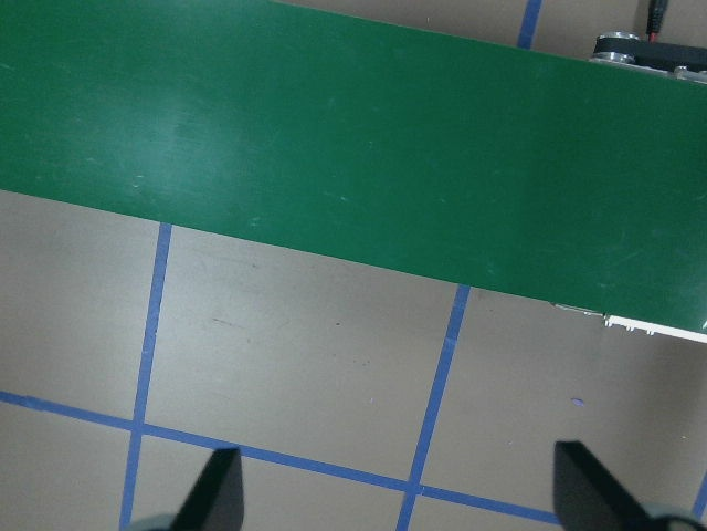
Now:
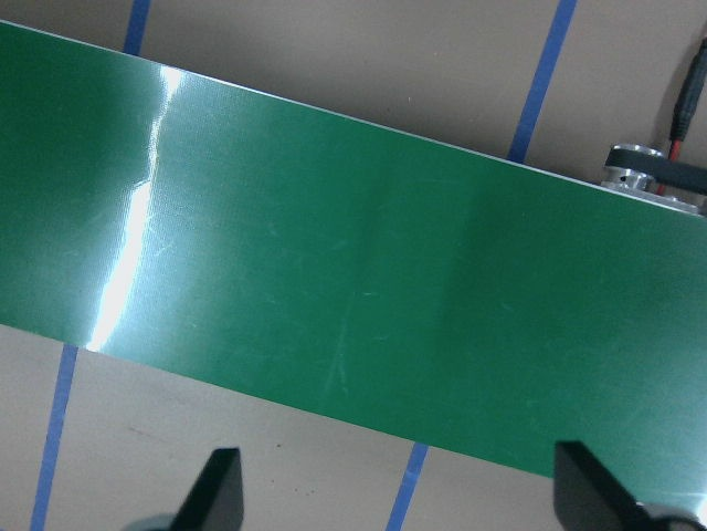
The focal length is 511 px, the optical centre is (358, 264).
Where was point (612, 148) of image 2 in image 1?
[598, 38]
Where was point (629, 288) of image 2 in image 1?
[617, 135]
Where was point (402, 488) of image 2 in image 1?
[444, 352]
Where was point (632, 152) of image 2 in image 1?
[614, 38]
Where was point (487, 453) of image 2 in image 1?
[514, 281]
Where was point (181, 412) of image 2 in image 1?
[256, 298]
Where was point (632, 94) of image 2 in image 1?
out of view
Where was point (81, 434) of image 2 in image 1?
[172, 325]
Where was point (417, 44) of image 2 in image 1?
out of view
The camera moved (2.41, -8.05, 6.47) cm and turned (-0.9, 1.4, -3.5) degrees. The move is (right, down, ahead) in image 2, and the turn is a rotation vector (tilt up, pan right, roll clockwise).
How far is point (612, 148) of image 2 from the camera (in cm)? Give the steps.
In image 1: (598, 38)
Lens distortion: small
Corrected for the turn = (598, 38) rotated by (0.9, -1.4, 3.5) degrees = (598, 46)
Parallax in y = 46 - 148 = -102 px
Pixels from centre = 46 - 264 = -218 px
Depth = (focal length · move down - pixels from centre · move ahead) / parallax = (511 · (-8.05) - (-218) · 6.47) / (-102) = (-4113.55 - (-1410.46)) / (-102) = -2703.09 / (-102) = 26.5 cm
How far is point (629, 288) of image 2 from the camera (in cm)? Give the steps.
In image 1: (617, 135)
Lens distortion: small
Corrected for the turn = (617, 135) rotated by (0.9, -1.4, 3.5) degrees = (610, 144)
Parallax in y = 144 - 288 = -144 px
Pixels from centre = 144 - 264 = -120 px
Depth = (focal length · move down - pixels from centre · move ahead) / parallax = (511 · (-8.05) - (-120) · 6.47) / (-144) = (-4113.55 - (-776.4)) / (-144) = -3337.15 / (-144) = 23.2 cm
